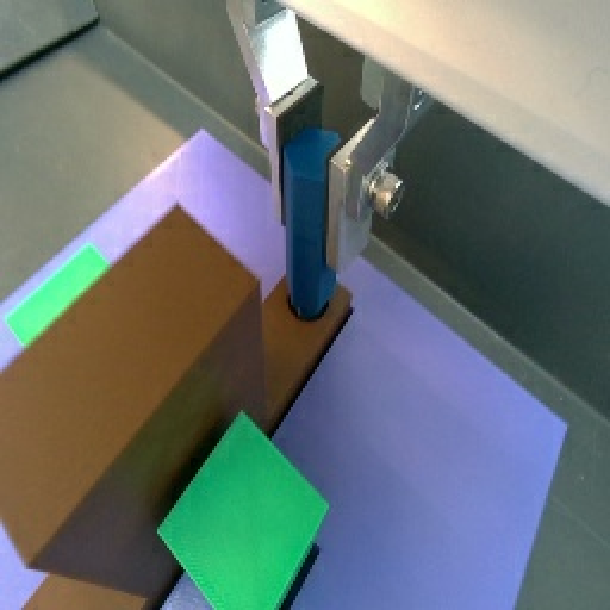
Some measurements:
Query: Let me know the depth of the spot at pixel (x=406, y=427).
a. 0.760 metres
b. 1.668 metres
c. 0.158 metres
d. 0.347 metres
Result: c
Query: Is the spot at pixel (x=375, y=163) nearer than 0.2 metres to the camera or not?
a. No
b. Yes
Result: b
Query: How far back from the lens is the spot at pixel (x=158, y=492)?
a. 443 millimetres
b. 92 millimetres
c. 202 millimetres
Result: b
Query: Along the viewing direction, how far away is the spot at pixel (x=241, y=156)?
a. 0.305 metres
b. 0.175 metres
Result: a
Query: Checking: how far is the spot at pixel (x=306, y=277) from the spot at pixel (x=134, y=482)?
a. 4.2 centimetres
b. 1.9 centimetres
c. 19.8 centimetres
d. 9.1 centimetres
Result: d
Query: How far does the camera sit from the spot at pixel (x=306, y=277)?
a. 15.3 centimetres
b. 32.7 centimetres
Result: a
